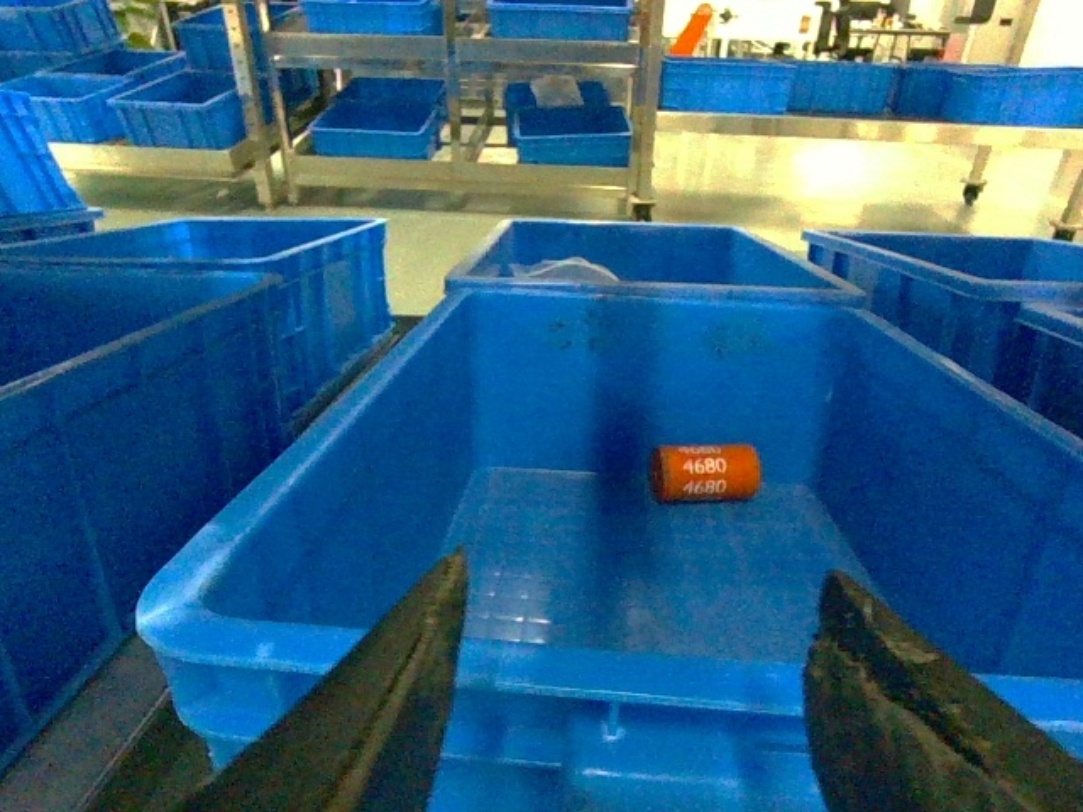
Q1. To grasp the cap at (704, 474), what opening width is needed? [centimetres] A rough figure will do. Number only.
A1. 4

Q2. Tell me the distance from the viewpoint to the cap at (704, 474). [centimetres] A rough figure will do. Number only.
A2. 53

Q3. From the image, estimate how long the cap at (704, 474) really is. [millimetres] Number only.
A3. 85

